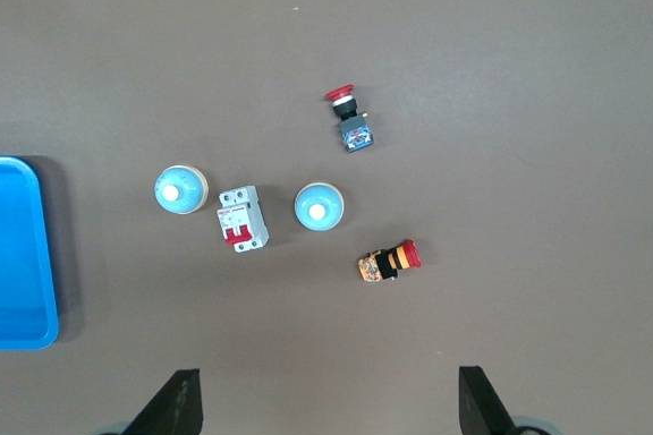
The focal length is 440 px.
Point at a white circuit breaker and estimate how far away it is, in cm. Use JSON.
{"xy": [240, 216], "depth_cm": 52.2}
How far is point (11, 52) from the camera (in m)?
0.55
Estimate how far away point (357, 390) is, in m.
0.63
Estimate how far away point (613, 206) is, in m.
0.58
